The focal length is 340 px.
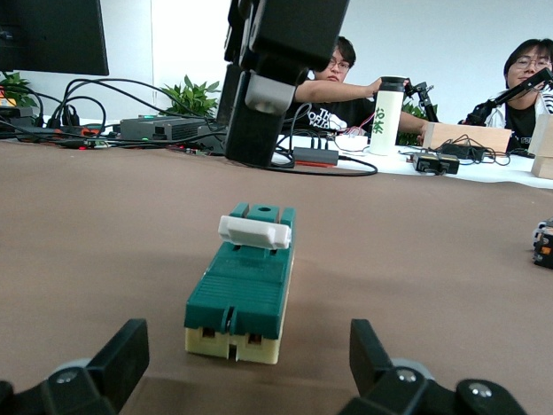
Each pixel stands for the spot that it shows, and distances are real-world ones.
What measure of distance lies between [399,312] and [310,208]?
0.21 metres

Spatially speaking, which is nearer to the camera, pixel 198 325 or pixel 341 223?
pixel 198 325

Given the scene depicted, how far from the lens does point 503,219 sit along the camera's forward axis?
42.4 cm

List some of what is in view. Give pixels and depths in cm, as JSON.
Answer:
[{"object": "switch", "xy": [245, 289], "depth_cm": 16.9}, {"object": "robots", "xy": [247, 347], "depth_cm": 15.7}]

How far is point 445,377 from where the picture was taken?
16.1cm

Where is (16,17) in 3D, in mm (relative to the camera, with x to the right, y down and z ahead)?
(-581, -425, 775)

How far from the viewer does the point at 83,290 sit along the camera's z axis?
209 millimetres

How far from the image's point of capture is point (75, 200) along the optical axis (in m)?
0.37

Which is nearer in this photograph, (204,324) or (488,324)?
(204,324)

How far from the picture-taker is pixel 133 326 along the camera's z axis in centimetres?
13.9

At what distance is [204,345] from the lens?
16.1 cm

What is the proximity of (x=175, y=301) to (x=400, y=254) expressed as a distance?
0.637 ft

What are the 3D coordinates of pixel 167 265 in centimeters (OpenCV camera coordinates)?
(-7.9, 4.2, 24.9)

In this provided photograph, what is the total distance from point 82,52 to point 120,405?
88.2 cm

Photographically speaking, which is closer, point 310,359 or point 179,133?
point 310,359

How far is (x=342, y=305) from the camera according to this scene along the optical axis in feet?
0.70

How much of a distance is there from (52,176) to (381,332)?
1.541ft

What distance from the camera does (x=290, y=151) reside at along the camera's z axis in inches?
27.82
